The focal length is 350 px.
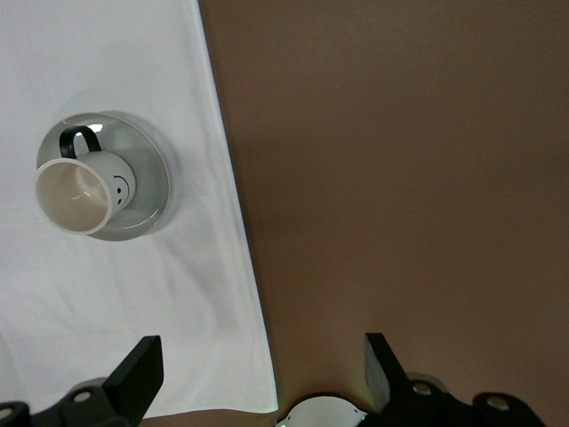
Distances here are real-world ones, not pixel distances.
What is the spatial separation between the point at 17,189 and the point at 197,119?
0.960 feet

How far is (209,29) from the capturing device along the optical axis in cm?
42.1

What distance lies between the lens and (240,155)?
18.62 inches

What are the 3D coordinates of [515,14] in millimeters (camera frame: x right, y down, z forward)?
(273, -239, 408)

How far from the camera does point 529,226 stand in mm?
498

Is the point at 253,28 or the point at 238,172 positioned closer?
the point at 253,28

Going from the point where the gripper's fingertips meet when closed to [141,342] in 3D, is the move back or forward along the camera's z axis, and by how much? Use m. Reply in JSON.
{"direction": "back", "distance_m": 0.024}

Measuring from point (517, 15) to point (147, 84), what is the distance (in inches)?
18.29

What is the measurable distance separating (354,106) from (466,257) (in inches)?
11.17

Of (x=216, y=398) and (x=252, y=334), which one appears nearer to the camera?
(x=252, y=334)

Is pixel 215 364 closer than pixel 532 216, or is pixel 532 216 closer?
pixel 532 216

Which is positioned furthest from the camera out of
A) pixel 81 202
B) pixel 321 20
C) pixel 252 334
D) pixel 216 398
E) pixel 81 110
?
pixel 216 398

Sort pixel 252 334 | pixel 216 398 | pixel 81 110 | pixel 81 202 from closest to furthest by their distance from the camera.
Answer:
1. pixel 81 110
2. pixel 81 202
3. pixel 252 334
4. pixel 216 398

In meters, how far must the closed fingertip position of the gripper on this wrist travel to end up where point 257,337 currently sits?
0.436

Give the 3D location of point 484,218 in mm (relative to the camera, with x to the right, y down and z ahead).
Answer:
(286, 5, 495)

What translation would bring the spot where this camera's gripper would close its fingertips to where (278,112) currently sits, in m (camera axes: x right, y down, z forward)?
(0.000, -0.194, 0.288)

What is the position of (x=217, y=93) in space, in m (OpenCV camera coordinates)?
(-0.090, -0.157, 0.446)

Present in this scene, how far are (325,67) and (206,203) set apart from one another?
0.245 meters

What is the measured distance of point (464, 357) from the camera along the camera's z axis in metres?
0.577

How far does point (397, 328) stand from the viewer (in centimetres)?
56.1

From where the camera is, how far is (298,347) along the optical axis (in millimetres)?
579

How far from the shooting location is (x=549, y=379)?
0.587 metres

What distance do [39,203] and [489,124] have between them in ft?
1.904

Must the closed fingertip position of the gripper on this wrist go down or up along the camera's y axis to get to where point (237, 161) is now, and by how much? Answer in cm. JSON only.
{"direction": "up", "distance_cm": 13.4}

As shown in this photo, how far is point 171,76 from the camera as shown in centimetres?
44.0

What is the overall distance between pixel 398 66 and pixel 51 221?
47.4 cm

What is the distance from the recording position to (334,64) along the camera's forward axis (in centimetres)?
43.1
